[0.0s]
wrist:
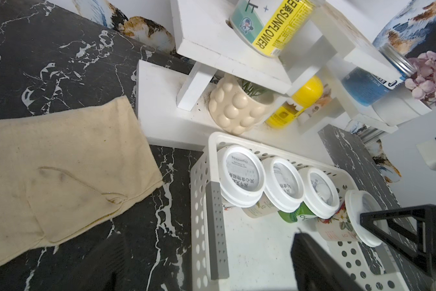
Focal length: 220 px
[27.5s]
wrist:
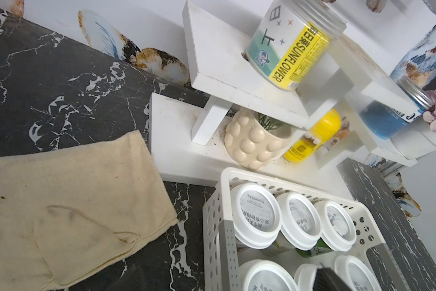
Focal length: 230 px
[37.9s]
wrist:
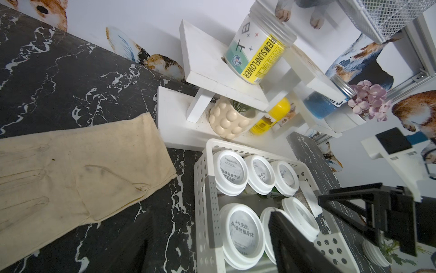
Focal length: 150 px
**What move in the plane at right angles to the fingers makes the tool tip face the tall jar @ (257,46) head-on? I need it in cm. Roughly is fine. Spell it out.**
six centimetres to the right, then nine centimetres up

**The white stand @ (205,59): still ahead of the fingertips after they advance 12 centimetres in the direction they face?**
yes

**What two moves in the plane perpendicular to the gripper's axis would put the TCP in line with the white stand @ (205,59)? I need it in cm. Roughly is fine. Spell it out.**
one centimetre to the left, then eight centimetres up

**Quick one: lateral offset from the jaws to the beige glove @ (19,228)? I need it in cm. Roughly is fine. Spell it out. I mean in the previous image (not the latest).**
eighteen centimetres to the left

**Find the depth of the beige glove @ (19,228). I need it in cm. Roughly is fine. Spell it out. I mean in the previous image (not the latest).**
nineteen centimetres

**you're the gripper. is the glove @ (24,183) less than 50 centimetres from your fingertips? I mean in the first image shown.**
yes

